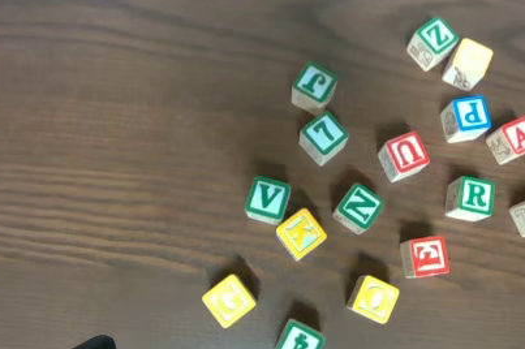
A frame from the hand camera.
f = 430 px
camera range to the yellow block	13.0 in
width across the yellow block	1.4 in
